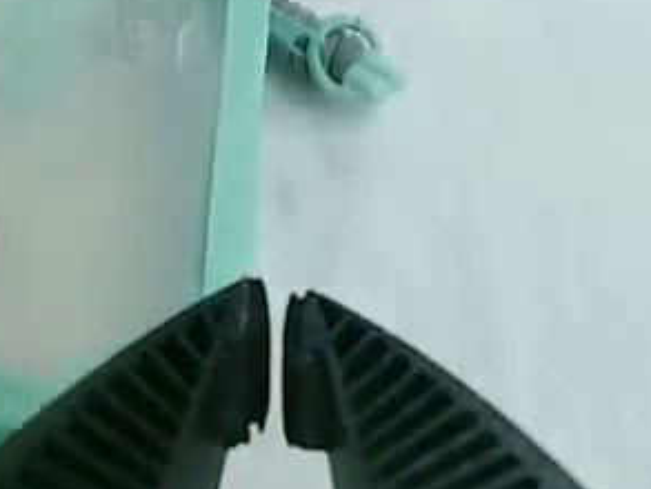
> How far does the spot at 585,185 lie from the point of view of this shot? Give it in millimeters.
Estimated at 289 millimeters.
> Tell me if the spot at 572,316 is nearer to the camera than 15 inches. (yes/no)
Yes
